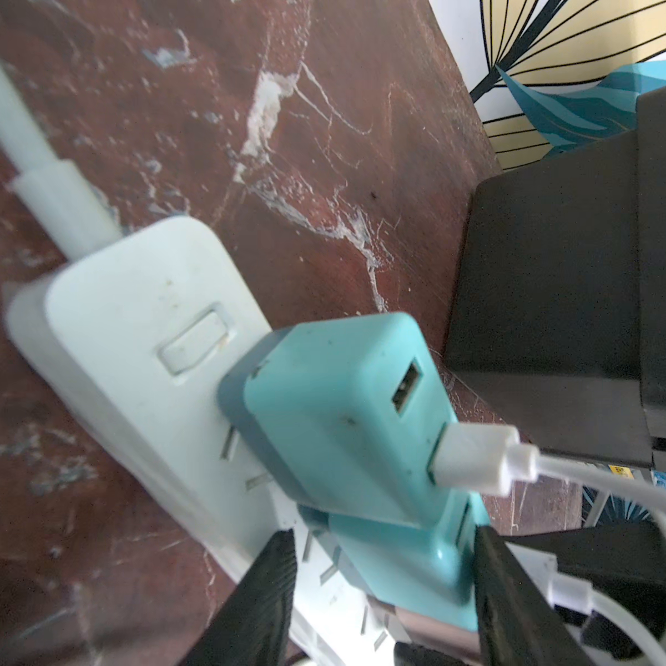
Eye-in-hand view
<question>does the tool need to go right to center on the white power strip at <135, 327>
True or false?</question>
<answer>false</answer>
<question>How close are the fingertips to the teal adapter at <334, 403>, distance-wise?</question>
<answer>around 4.9 cm</answer>
